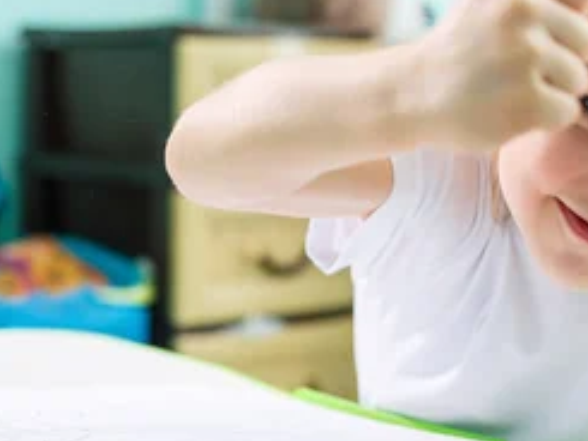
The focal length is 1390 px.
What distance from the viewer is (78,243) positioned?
2209 mm

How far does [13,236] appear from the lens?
2.38 m

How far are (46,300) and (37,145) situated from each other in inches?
18.5

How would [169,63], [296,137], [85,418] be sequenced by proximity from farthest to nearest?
[169,63]
[85,418]
[296,137]

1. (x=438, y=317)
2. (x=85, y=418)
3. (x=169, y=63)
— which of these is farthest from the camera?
(x=169, y=63)

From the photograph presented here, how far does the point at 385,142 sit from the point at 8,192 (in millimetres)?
1818

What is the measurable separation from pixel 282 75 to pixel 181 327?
1.45 meters

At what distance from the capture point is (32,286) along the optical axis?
2.01 m

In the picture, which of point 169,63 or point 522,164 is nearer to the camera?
point 522,164

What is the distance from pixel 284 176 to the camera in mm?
631

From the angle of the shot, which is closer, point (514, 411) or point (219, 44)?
point (514, 411)

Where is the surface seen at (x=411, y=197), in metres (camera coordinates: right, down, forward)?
(0.07, -0.01, 0.79)

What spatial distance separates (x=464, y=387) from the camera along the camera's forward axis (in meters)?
0.78

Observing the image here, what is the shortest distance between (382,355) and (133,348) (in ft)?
0.59

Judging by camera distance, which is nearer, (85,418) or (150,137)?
(85,418)

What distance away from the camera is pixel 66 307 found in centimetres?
193

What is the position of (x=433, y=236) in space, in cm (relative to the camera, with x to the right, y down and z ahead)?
(8, 1, 81)

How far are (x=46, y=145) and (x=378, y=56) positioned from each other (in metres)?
1.86

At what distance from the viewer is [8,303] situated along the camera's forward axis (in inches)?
75.2

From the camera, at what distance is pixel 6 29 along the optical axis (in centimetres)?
230

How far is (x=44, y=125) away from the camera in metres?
2.33

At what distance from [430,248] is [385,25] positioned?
5.42 ft

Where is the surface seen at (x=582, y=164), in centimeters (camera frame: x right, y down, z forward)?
(13, -3, 63)
